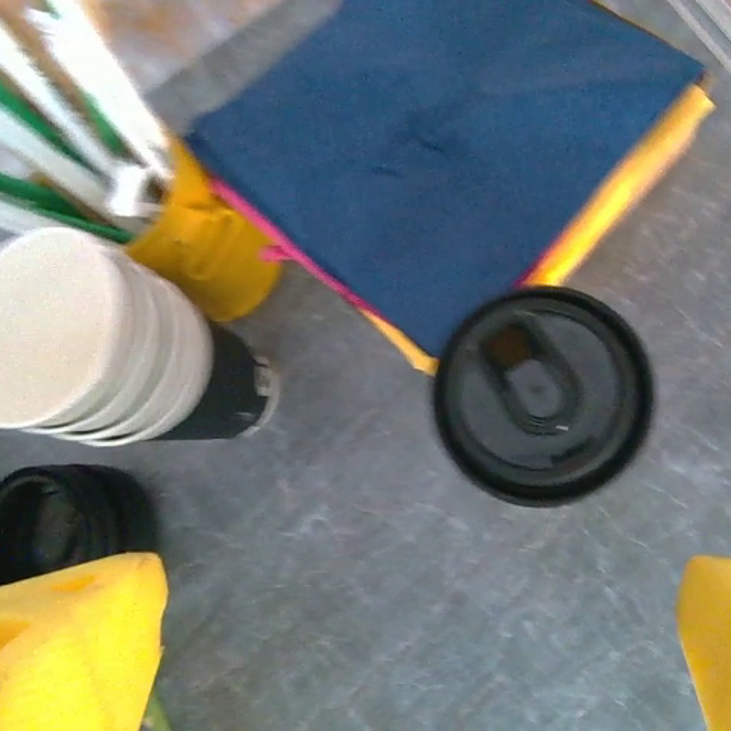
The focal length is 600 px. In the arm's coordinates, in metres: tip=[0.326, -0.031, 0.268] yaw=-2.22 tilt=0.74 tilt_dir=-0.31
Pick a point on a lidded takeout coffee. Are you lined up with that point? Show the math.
Lidded takeout coffee: pixel (542, 392)
Going straight down, the gripper lands at: (554, 527)
Offset right in the image ≈ 0.008 m (measured parallel to the ground, though from here the point appears left of the landing spot)
Offset up in the image ≈ 0.054 m
Image right, in the arm's axes = (cos(yaw), sin(yaw)) = (cos(-2.22), sin(-2.22)) = (-0.605, -0.797)
Image up, in the arm's axes = (-sin(yaw), cos(yaw)) = (0.797, -0.605)
Move = offset right × image right + offset up × image up = 0.008 × (-0.605, -0.797) + 0.054 × (0.797, -0.605) = (0.038, -0.039) m
Target = tip + move = (0.326, -0.031) + (0.038, -0.039) = (0.364, -0.070) m
Length of the move = √(0.038² + (-0.039)²) = 0.054 m
Lined up (within 0.02 m)? 0.054 ≥ 0.02, so no
